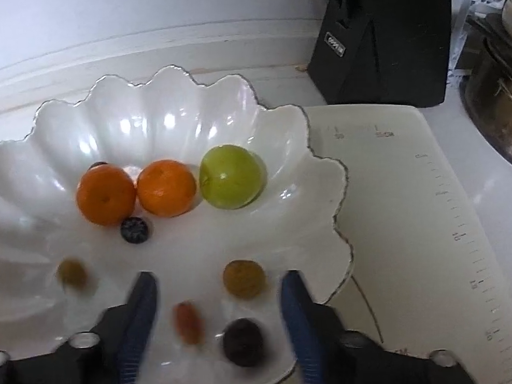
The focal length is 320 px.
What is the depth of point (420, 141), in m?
0.300
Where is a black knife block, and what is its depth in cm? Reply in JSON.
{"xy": [385, 10], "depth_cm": 22.7}
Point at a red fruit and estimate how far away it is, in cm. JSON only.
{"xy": [188, 321], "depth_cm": 18.9}
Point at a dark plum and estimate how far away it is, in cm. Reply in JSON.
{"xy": [243, 342], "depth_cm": 15.7}
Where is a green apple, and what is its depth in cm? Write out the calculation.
Position in the image: (232, 176)
Edges: (198, 176), (267, 176)
Apparent size = 267 - 198 = 69 px
True size ≈ 5.1 cm
Distance = focal length × true size / apparent size = 320 × 5.1 / 69 = 23.7 cm
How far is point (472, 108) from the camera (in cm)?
31.9
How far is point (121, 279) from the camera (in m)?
0.224
